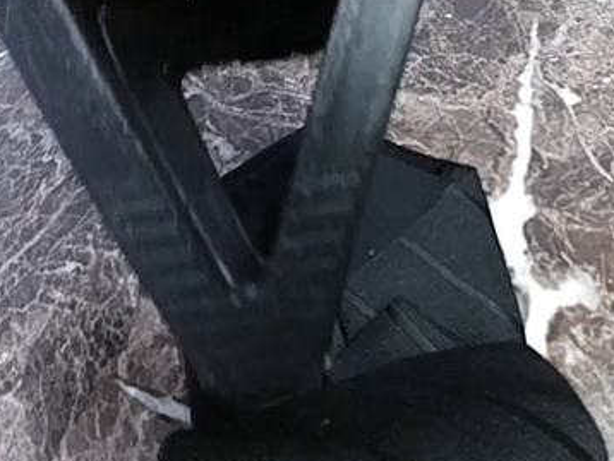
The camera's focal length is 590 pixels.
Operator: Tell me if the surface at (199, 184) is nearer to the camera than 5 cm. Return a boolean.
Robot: False
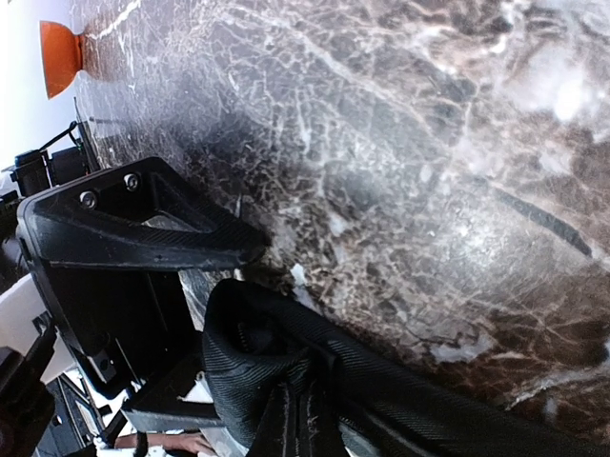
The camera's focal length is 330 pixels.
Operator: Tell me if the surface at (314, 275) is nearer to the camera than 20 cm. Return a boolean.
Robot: True
